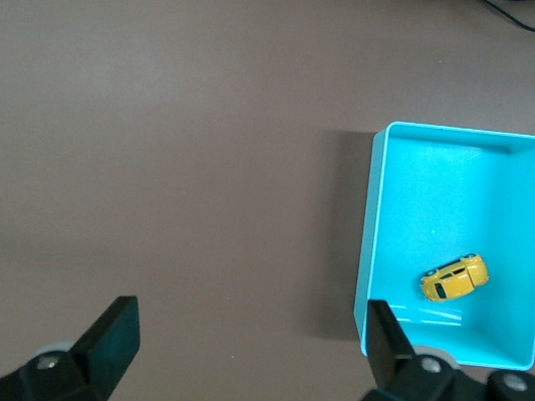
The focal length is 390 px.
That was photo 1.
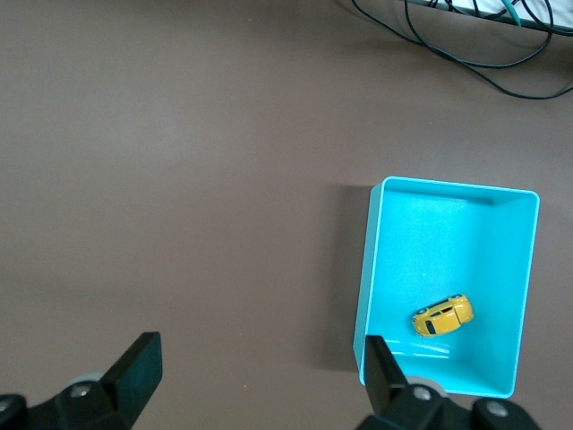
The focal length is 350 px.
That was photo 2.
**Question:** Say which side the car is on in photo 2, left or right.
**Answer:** Right

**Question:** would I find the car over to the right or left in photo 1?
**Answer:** Right

